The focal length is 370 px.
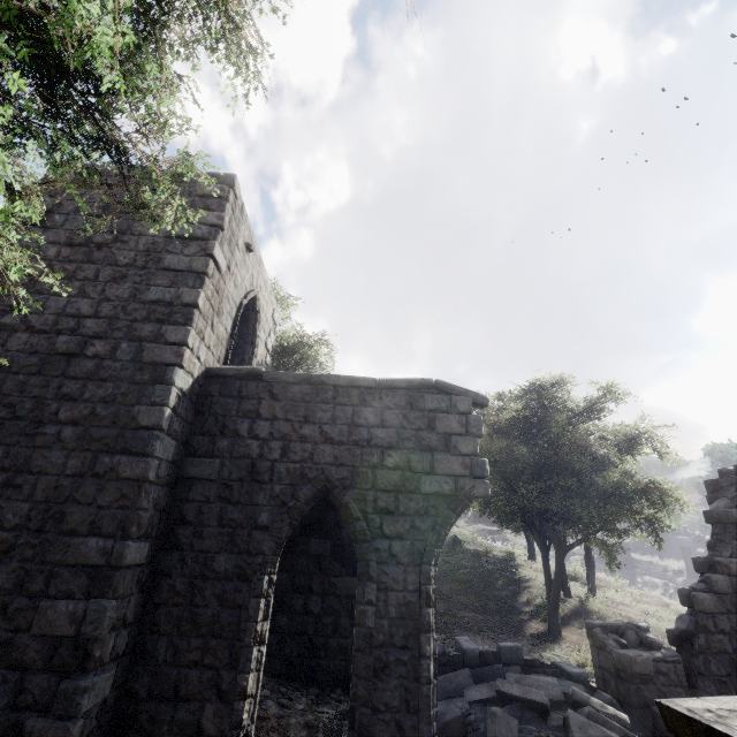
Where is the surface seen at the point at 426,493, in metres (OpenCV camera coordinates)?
(1.12, 2.41, 7.10)

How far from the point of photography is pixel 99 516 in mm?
5715

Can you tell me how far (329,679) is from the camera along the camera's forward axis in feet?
27.0

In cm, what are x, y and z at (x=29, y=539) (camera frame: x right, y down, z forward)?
(-510, 257, 555)

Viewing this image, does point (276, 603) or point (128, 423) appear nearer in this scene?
point (128, 423)

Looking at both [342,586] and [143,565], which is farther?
[342,586]

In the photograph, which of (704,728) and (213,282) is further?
(213,282)

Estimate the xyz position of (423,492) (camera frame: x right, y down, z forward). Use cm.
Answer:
(105, 238, 709)

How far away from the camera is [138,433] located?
20.3 ft

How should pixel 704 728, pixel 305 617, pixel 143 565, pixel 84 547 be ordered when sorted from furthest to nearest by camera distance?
pixel 305 617
pixel 143 565
pixel 84 547
pixel 704 728

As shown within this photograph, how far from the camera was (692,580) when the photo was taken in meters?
44.7

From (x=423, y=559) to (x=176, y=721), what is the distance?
4.49 m

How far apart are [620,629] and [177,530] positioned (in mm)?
11113

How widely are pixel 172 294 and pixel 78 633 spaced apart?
5622 millimetres

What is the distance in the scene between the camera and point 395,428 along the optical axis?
7.62 meters

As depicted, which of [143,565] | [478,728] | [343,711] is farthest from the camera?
[343,711]

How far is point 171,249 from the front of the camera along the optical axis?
782 cm

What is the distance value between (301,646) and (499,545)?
8290 centimetres

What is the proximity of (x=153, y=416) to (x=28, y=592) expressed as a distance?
9.40ft

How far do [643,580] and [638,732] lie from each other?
5109 centimetres

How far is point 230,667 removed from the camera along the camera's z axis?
5.93 m

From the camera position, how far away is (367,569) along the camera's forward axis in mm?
6551

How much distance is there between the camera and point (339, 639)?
8547 mm
